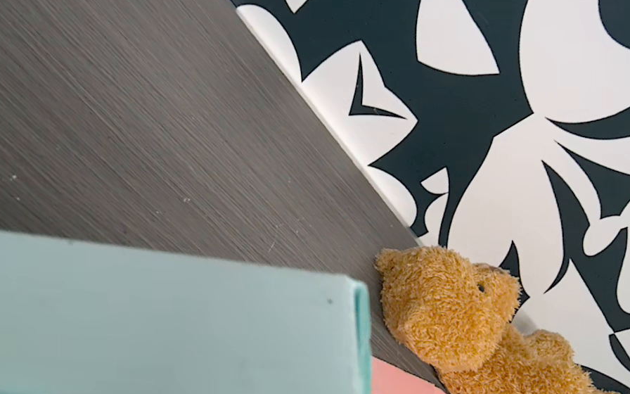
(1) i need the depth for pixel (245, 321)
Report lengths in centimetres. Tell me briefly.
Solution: 6.8 centimeters, roughly.
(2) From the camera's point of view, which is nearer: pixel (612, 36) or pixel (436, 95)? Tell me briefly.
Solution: Pixel (612, 36), I think.
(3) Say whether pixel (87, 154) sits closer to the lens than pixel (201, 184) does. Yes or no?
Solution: Yes
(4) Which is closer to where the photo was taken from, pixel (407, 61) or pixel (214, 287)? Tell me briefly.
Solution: pixel (214, 287)
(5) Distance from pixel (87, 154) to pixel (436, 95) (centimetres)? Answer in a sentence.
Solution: It comes to 36.4 centimeters.
